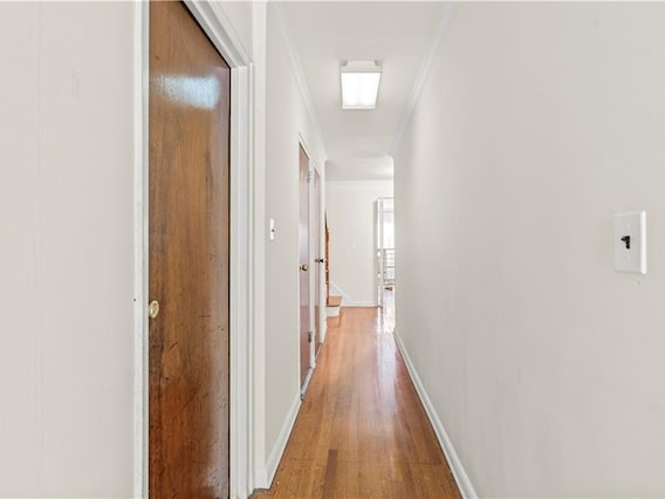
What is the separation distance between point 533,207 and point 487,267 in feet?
1.45

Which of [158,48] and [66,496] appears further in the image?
[158,48]

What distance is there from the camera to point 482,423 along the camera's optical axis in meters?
1.62

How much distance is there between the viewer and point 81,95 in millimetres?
766

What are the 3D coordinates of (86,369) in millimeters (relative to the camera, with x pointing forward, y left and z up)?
(783, 460, -224)

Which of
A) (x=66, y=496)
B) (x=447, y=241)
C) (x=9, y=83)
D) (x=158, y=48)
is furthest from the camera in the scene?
(x=447, y=241)

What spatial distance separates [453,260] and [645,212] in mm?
1393

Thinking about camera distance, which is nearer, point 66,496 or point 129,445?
point 66,496

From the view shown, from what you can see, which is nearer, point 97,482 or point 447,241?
point 97,482

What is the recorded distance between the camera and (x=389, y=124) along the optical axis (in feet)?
13.4

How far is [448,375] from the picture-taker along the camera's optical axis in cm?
217

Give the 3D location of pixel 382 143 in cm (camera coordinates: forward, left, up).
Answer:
(479, -58, 122)

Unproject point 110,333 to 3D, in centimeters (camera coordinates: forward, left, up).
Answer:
(86, 46, -17)

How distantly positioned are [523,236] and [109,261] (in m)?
1.10

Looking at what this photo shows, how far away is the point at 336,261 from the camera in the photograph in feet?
23.8

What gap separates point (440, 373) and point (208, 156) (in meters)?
1.73

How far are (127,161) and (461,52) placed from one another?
5.29 feet

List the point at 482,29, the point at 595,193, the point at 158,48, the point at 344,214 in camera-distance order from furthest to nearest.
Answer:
1. the point at 344,214
2. the point at 482,29
3. the point at 158,48
4. the point at 595,193

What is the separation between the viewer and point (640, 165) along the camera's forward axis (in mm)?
730

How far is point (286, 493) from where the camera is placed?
1.85m

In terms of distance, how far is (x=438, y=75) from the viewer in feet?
8.00

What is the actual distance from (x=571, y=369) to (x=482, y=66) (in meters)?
1.17

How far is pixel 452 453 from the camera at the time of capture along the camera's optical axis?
204 cm
